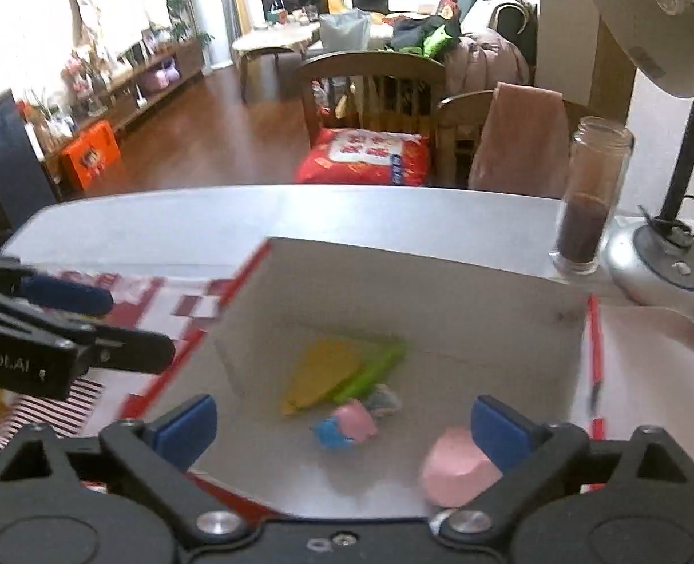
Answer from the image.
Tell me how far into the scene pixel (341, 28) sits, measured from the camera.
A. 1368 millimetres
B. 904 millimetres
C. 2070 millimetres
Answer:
C
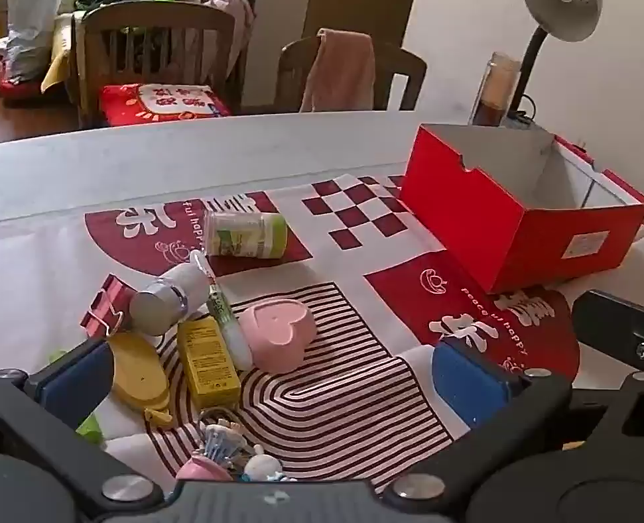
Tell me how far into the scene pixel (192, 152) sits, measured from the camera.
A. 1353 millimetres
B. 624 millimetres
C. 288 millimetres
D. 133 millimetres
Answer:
B
